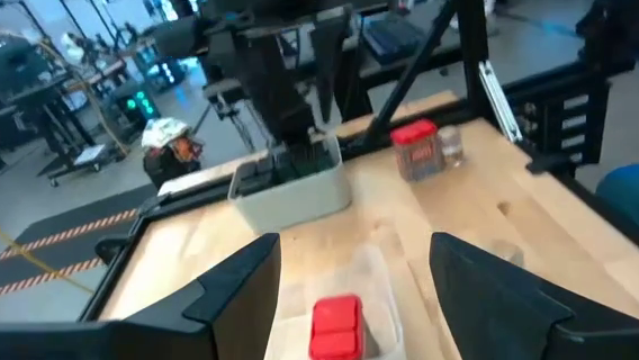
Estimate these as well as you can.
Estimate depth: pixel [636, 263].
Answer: ~36.9 cm.
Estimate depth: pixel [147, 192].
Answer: ~316.8 cm.
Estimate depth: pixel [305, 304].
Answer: ~46.4 cm.
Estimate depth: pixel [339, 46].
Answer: ~29.1 cm.
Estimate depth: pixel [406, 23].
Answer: ~112.2 cm.
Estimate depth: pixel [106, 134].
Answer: ~461.7 cm.
